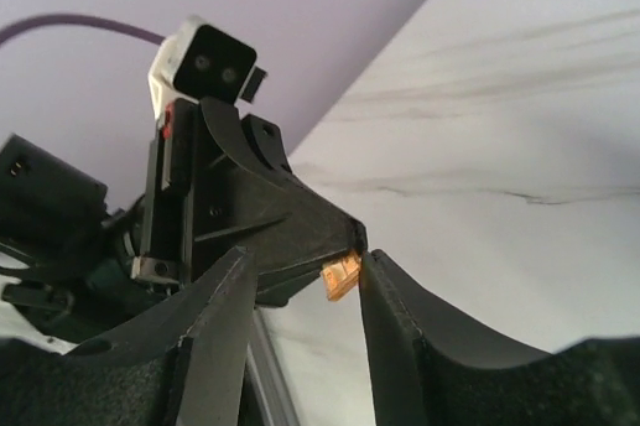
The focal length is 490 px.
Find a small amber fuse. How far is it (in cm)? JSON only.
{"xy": [342, 274], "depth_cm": 17.5}
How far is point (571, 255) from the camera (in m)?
0.339
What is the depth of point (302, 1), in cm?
66.7
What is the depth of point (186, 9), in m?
0.632
